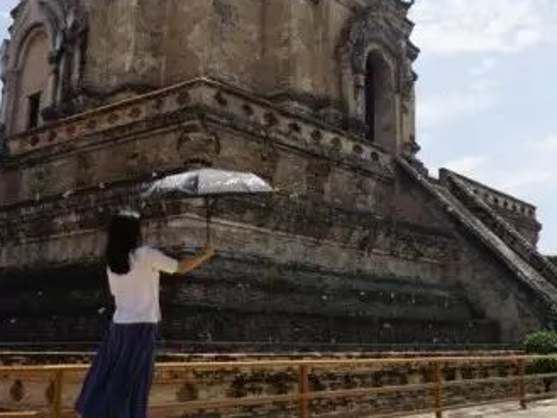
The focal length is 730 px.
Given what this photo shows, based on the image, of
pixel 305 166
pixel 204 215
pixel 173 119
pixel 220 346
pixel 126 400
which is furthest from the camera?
pixel 305 166

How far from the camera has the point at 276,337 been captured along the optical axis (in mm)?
10963

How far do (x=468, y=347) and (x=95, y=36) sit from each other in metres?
12.7

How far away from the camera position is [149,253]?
551 cm

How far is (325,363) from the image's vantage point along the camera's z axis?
7.75 meters

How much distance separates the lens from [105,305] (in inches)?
434

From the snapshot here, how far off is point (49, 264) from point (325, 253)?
520cm

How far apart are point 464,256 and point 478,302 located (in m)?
1.12

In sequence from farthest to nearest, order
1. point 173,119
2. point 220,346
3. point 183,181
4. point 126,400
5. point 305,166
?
point 305,166 > point 173,119 > point 220,346 > point 183,181 > point 126,400

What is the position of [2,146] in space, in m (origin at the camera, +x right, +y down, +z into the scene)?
(-6.91, -1.60, 18.90)

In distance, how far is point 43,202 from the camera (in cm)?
1443

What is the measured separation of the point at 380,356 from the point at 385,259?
5.60 metres

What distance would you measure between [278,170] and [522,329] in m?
6.21

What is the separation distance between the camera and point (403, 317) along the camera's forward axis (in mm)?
14122

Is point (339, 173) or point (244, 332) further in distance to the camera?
point (339, 173)

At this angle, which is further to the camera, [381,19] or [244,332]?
[381,19]

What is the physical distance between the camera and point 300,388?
7586 millimetres

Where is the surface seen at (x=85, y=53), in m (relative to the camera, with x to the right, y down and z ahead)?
(-5.14, -4.18, 19.74)

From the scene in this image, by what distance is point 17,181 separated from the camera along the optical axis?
18466 millimetres

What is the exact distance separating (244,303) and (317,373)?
2330mm

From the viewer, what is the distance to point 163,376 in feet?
24.1

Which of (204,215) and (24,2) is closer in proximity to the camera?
(204,215)

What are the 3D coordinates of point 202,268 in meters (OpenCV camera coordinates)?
(-1.14, 0.89, 11.29)
